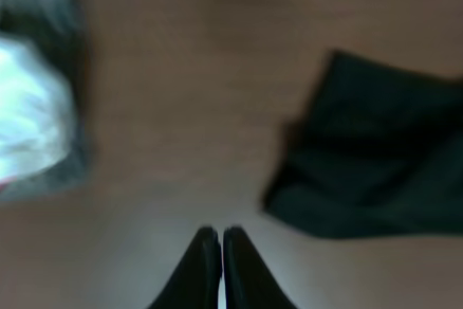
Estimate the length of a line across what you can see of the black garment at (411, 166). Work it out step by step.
Physical size ≈ 17.8 cm
Edge pixels: (411, 73), (411, 233)
Size in the image = 233 - 73 = 160 px
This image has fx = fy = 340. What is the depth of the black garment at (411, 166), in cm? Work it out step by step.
Depth = focal length · physical size / size in the image = 340 · 17.8 / 160 = 37.8 cm
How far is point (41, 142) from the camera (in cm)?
28.2
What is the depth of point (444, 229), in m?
0.38
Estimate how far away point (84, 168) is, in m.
0.36
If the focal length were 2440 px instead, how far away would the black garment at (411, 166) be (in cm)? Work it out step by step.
Depth = focal length · physical size / size in the image = 2440 · 17.8 / 160 = 271.4 cm
